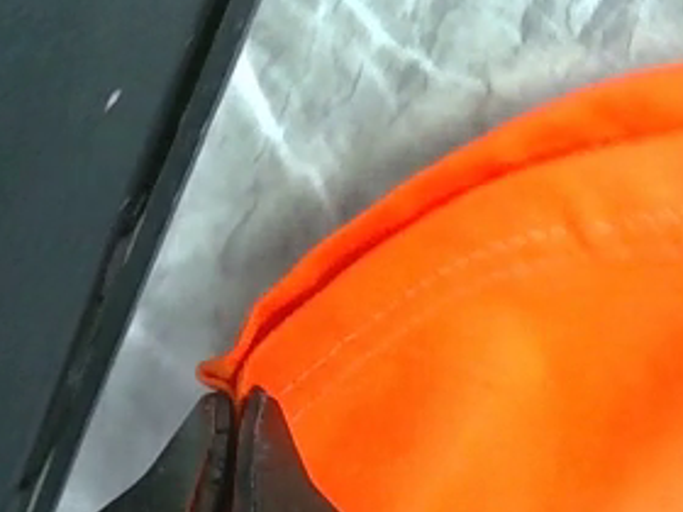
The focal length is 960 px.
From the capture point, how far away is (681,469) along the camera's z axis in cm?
18.8

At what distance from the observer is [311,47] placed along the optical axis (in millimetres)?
160

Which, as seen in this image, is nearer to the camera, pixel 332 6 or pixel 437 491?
pixel 332 6

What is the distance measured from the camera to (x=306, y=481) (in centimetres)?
10.6

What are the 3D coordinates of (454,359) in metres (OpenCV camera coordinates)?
(0.020, 0.019, 0.174)

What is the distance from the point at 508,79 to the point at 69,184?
7.7 centimetres

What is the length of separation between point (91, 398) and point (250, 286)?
0.039m

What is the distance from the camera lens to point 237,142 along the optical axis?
6.51 inches

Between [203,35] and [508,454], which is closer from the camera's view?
[203,35]

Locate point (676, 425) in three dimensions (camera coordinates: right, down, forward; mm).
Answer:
(63, 32, 185)

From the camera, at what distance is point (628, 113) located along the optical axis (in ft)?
0.538

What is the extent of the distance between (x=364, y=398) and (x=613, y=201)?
0.055 m

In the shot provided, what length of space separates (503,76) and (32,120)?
7.9 cm

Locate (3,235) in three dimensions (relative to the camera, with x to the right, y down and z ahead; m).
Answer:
(-0.060, -0.004, 0.166)

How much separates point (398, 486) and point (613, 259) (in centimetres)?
5.7

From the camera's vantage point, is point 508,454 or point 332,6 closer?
point 332,6

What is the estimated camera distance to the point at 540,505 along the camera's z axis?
0.189 m

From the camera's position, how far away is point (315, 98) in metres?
0.164

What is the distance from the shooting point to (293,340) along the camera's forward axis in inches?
6.54

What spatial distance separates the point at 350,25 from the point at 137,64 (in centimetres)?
3.5

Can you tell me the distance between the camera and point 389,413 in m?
0.176
